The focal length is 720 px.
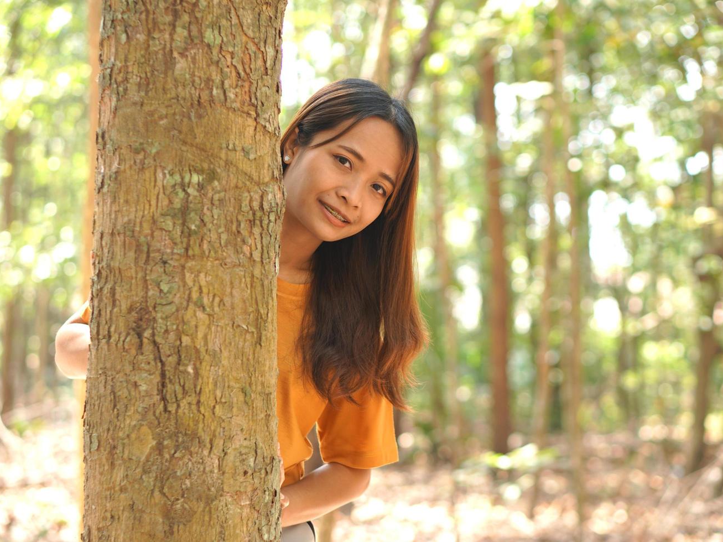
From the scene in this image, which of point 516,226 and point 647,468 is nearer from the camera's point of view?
point 647,468

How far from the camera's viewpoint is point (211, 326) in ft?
3.50

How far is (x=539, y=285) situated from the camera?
11.3 m

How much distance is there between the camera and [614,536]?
670 cm

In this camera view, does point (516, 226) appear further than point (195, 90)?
Yes

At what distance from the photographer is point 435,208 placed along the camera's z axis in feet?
24.8

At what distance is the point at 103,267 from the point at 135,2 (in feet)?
1.29

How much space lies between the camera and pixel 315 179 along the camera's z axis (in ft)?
5.53

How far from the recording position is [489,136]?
8.77 metres

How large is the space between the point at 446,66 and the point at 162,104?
4.99 metres

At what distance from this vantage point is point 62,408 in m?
11.4

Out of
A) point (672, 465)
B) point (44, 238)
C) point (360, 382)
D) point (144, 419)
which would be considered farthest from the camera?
point (672, 465)

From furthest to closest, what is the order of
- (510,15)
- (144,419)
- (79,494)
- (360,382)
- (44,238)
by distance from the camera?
(44,238)
(510,15)
(79,494)
(360,382)
(144,419)

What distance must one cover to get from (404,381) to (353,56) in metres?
6.64

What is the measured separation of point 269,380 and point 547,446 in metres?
8.31

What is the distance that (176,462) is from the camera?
3.42 feet

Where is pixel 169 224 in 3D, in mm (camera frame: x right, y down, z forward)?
(-279, -68, 1043)

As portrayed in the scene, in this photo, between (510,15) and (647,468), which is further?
(647,468)

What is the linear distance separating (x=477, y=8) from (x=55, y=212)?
4678 mm

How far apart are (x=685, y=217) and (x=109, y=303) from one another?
321 inches

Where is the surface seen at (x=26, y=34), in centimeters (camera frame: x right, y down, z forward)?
(-366, -258, 781)

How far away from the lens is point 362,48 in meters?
7.98

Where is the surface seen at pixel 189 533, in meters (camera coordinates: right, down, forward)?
(-0.25, 0.38, 1.05)
